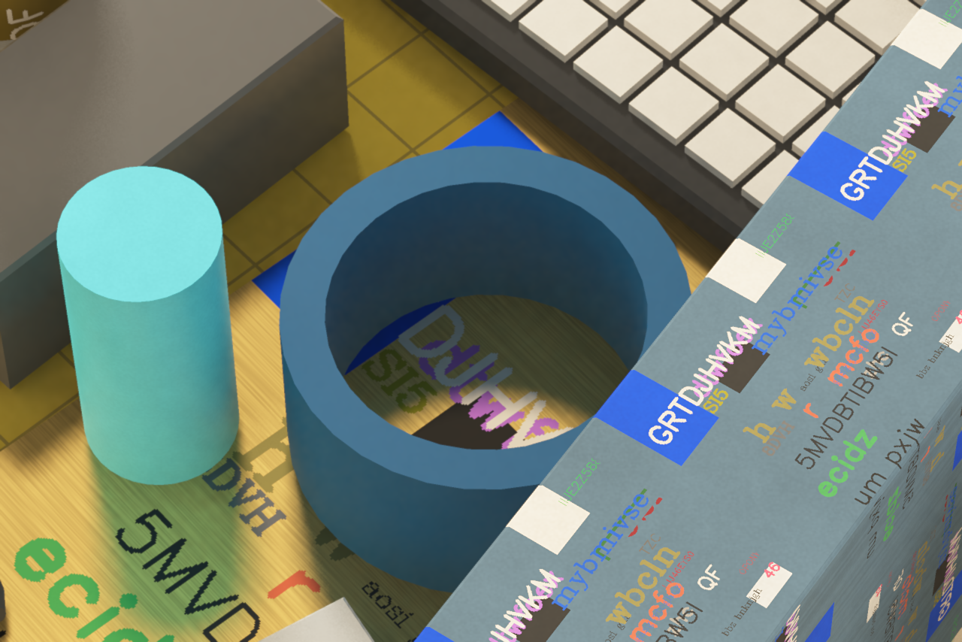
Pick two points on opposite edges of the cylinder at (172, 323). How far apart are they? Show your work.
True span ~ 3.7 cm
Edges: (70, 333), (229, 318)
Span in the image = sqrt((229 - 70)**2 + (333 - 318)**2) = 160 px
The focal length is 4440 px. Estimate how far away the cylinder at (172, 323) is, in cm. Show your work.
Depth = focal length * true span / span in the image = 4440 * 3.7 / 160 = 102.7 cm
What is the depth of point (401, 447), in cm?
102.2
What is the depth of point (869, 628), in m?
0.88
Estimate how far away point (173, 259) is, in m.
1.01
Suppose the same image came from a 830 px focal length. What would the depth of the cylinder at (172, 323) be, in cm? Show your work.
Depth = focal length * true span / span in the image = 830 * 3.7 / 160 = 19.2 cm
